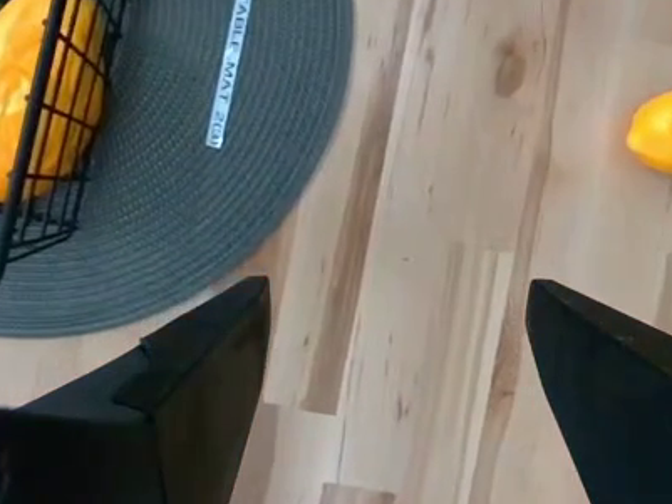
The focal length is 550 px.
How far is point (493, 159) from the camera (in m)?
0.33
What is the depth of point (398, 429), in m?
0.32
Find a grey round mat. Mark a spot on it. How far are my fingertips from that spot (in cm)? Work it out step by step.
Where the fingertips would meet: pixel (411, 305), depth ~ 11.0 cm
Grey round mat: pixel (223, 123), depth ~ 31.8 cm
Ahead = object depth - fingertip depth = 31.8 - 11.0 = 20.8 cm
Right of the fingertips ~ -9.0 cm
Down from the fingertips ~ -7.0 cm
Total distance = sqrt(ahead**2 + right**2 + down**2) = sqrt(20.8**2 + (-9.0)**2 + (-7.0)**2) = 23.7 cm
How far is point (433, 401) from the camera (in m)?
0.32
